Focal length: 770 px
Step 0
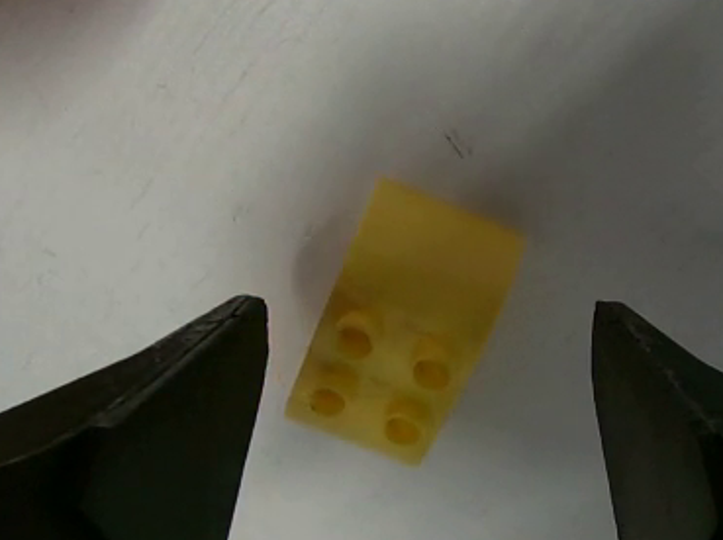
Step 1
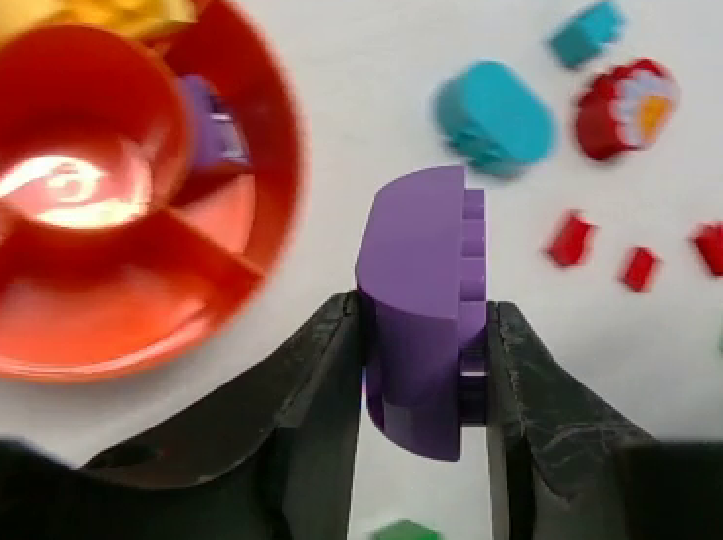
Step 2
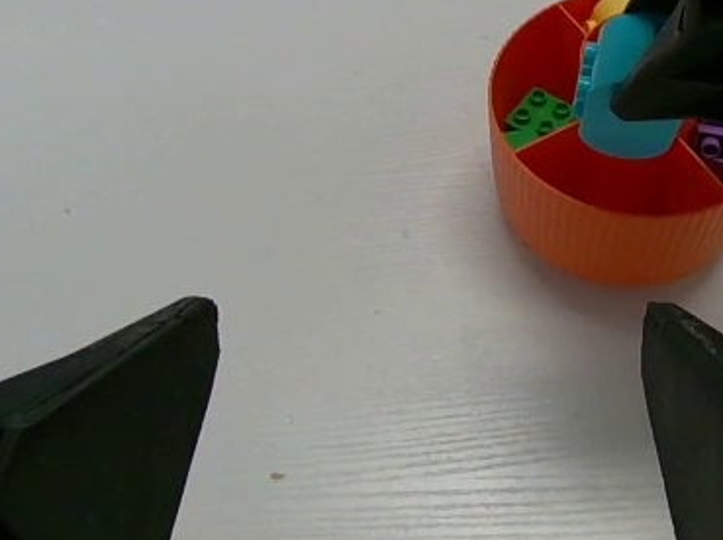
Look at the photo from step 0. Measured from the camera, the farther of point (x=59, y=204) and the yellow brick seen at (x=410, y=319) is point (x=59, y=204).
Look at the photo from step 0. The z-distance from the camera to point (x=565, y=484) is 18.7 cm.
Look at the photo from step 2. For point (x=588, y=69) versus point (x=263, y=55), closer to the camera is point (x=588, y=69).
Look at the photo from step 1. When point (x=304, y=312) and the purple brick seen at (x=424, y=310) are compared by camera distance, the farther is point (x=304, y=312).
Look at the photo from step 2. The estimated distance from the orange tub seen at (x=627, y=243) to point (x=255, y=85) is 29.1 cm.
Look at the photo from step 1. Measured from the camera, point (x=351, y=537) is 37.2 cm away.
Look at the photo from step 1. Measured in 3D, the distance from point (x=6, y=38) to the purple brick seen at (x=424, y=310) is 16.2 cm.
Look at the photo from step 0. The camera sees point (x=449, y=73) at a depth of 14.3 cm.
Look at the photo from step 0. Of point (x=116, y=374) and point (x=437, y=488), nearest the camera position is point (x=116, y=374).
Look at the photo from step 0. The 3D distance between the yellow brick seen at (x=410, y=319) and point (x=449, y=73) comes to 4.8 cm.
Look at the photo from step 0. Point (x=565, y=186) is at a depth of 14.9 cm.
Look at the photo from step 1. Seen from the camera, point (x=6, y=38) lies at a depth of 22.4 cm.
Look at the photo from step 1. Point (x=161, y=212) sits 25.5 cm from the camera.
